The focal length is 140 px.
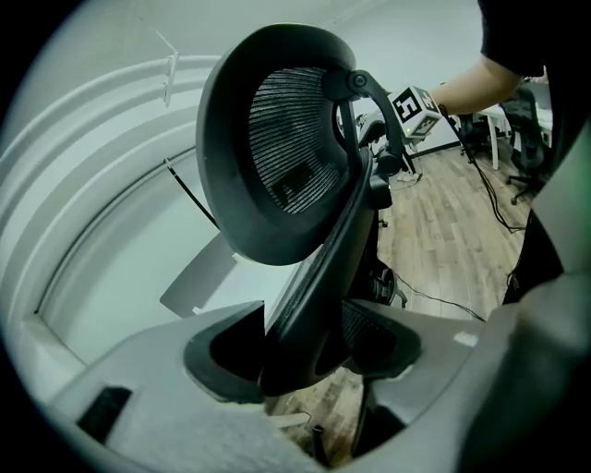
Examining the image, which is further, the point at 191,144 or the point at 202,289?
the point at 191,144

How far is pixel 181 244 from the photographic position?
90.3cm

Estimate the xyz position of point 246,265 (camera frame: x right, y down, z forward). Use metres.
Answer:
(-0.337, 0.202, 0.879)

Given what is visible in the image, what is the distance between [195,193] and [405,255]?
1859mm

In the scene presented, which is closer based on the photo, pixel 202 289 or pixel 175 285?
pixel 175 285

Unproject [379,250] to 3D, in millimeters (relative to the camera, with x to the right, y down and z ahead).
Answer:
(773, 148, 1200)

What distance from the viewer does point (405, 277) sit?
0.879m

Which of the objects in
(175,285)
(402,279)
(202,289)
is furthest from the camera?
(402,279)

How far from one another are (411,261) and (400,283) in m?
0.215

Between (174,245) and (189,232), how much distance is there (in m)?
0.154

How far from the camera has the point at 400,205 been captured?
1457 mm

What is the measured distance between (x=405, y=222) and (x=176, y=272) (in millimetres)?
2129

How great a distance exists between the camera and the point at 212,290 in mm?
794

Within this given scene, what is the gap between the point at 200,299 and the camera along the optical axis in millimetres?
723

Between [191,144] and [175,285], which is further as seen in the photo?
[191,144]

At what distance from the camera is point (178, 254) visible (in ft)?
2.888

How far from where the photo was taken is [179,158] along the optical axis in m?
0.889

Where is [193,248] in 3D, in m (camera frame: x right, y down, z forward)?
(-0.830, 0.111, 0.965)

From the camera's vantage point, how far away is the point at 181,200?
923mm

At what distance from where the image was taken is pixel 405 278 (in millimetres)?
873

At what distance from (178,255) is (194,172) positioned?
0.719m

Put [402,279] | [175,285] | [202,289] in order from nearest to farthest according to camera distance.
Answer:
[175,285]
[202,289]
[402,279]

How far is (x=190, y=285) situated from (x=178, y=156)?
1057 millimetres
